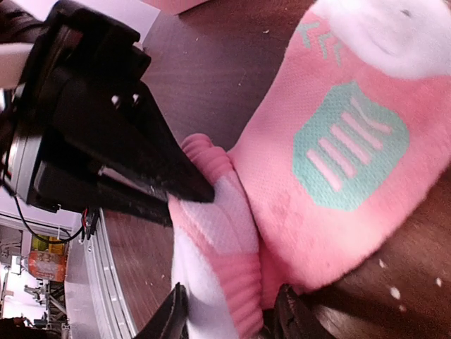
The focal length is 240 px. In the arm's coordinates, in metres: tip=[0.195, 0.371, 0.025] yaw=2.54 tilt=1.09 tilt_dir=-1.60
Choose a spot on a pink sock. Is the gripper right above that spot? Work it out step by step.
Pink sock: pixel (216, 261)
Where the gripper would land: (232, 296)
Error right in the image ≈ 0.007 m, after correcting for the viewing angle (in raw pixels, the point is left of the landing spot)
Error up in the image ≈ 0.015 m
Image right, in the arm's axes = (cos(yaw), sin(yaw)) = (cos(2.54), sin(2.54)) = (-0.824, 0.566)
Image up, in the arm's axes = (-sin(yaw), cos(yaw)) = (-0.566, -0.824)
Move = error right · image right + error up · image up = 0.007 · (-0.824, 0.566) + 0.015 · (-0.566, -0.824) = (-0.014, -0.008) m
Target = tip + move = (0.195, 0.371) + (-0.014, -0.008) = (0.181, 0.363) m
Distance to move = √((-0.014)² + (-0.008)²) = 0.016 m
Lined up (within 0.02 m)? 0.016 < 0.02, so yes
